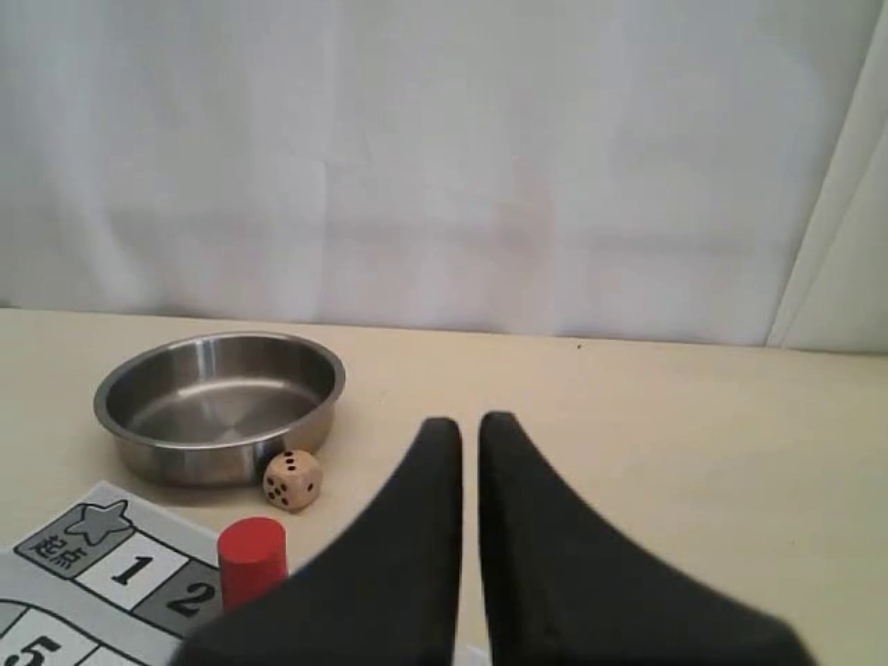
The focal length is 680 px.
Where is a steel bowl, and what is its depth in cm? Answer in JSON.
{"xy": [199, 410], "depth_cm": 56.2}
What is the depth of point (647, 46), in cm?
60.5
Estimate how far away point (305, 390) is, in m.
0.577
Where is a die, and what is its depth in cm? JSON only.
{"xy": [294, 475], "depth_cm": 44.3}
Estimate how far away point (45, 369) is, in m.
0.620
